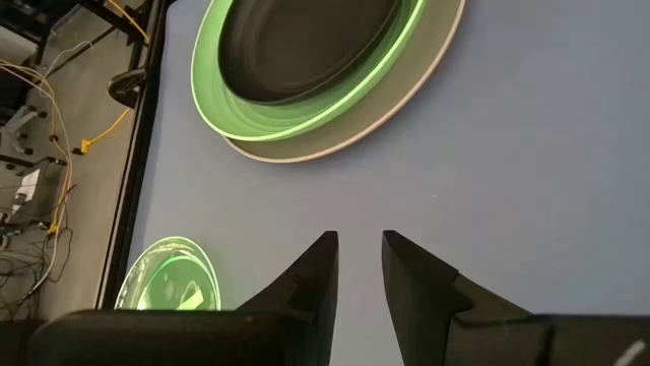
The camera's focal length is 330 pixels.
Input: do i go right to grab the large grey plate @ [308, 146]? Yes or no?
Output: No.
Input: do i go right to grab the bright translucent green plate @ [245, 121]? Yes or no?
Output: No.
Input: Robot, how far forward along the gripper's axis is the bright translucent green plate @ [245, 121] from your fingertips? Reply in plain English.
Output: Roughly 8 in ahead of the tips.
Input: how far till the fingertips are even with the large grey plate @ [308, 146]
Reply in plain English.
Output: Roughly 6 in.
